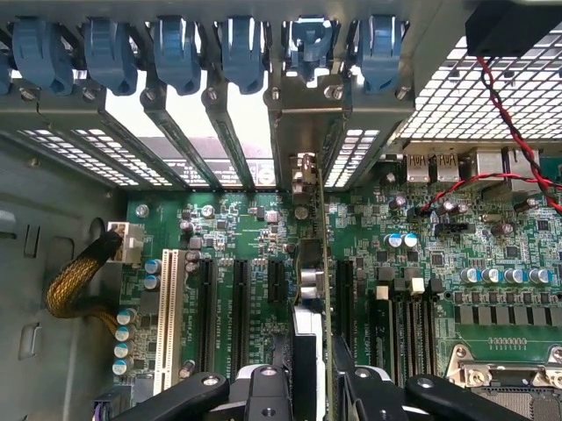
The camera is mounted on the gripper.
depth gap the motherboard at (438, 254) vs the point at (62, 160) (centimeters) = 5.4
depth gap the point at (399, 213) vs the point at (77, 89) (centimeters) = 10.3
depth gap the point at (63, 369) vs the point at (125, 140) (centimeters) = 3.2
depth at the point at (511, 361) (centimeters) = 19.8
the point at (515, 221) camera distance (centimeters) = 21.3
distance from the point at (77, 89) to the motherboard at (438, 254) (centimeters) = 20.1
